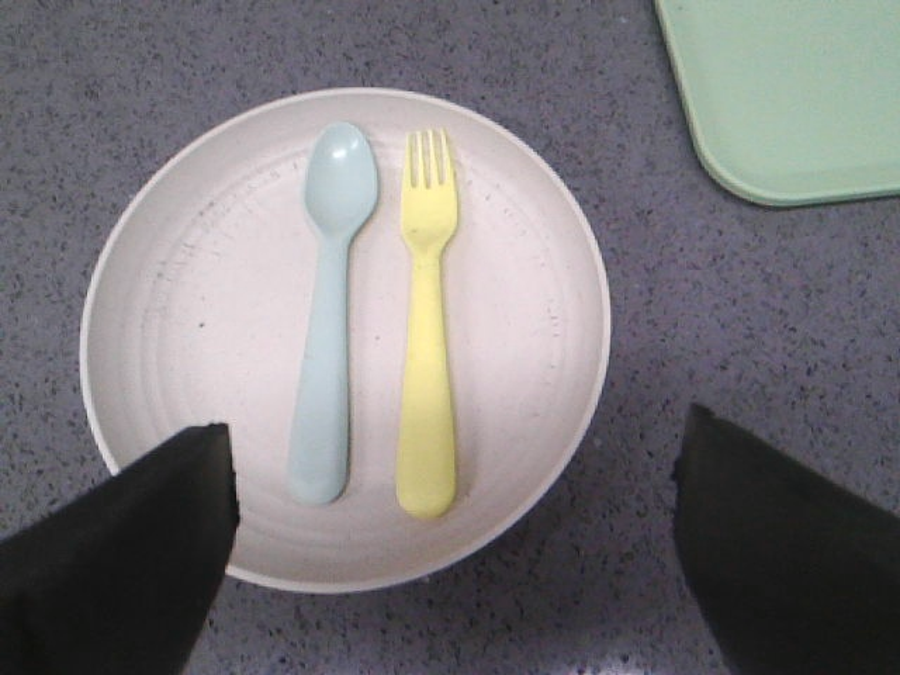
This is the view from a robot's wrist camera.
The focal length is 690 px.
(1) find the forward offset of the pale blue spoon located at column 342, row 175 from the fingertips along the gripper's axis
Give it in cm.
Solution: 21.1 cm or so.
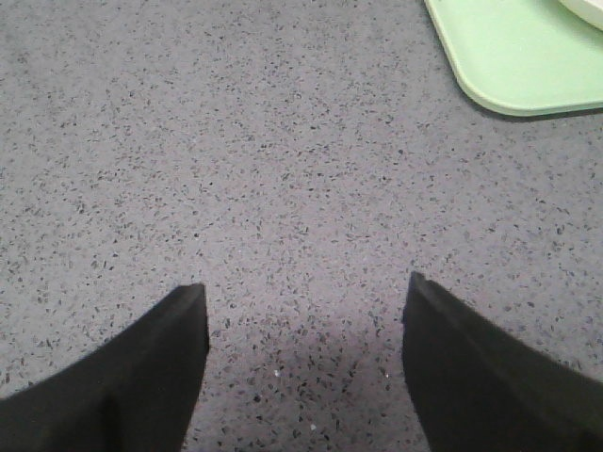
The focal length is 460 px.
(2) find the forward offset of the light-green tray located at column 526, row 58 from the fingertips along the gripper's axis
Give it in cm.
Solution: 21.5 cm or so.
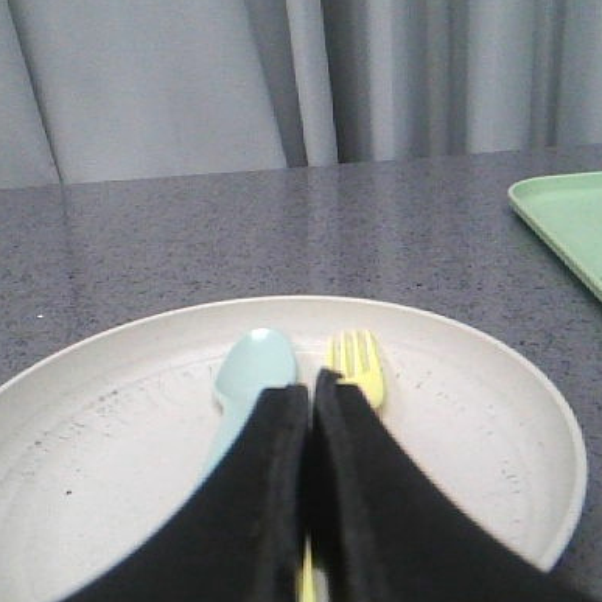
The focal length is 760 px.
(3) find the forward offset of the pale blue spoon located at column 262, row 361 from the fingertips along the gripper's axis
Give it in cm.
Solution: 18.2 cm or so.
